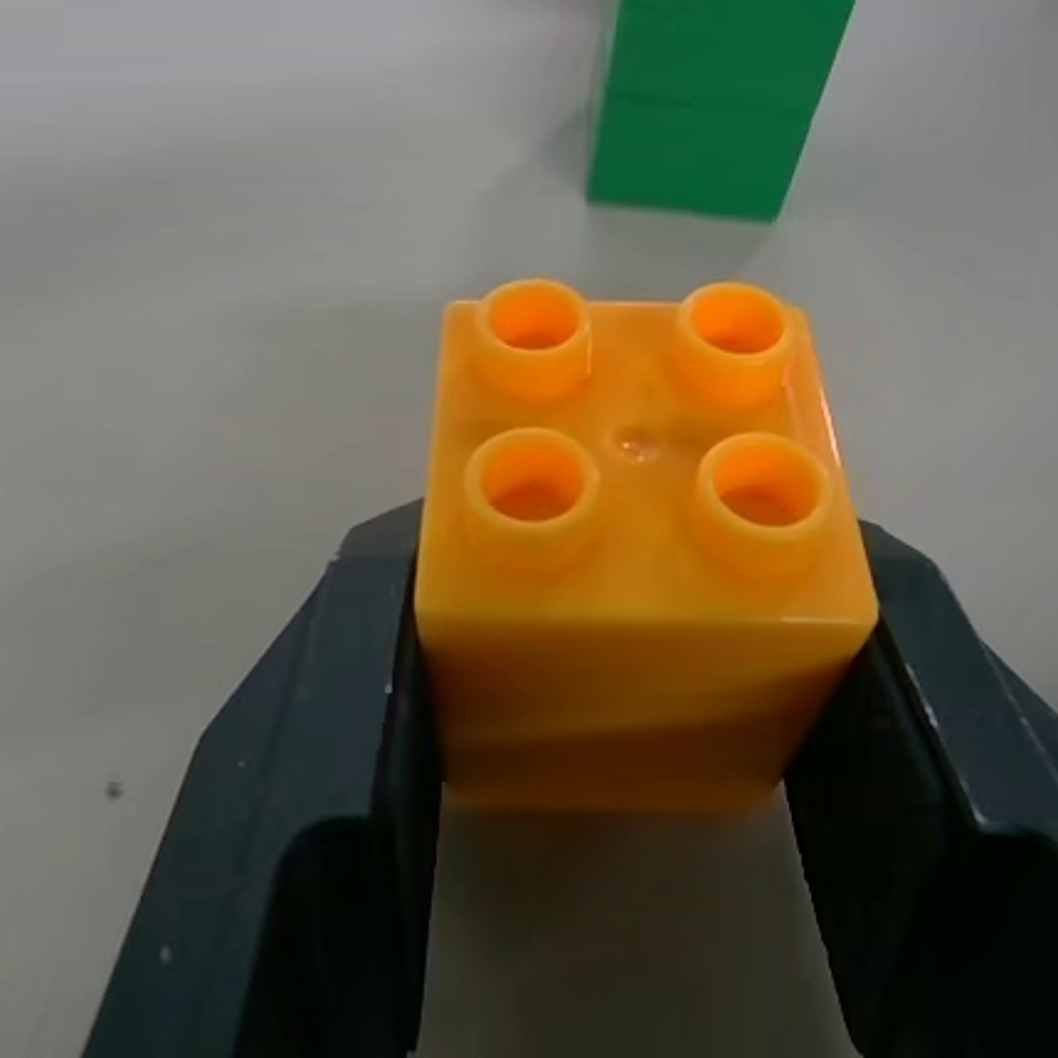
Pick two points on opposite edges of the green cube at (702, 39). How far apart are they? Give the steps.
Physical span ~ 3.2 cm
Edge pixels: (612, 29), (835, 55)
Span in pixels = sqrt((835 - 612)**2 + (55 - 29)**2) = 225 px
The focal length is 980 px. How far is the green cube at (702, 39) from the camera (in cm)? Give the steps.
Distance from the camera = focal length * physical span / span in pixels = 980 * 3.2 / 225 = 13.9 cm
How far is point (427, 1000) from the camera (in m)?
0.074
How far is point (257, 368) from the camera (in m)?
0.131
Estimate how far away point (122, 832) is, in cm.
8.8
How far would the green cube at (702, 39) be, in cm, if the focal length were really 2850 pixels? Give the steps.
Distance from the camera = focal length * physical span / span in pixels = 2850 * 3.2 / 225 = 40.5 cm
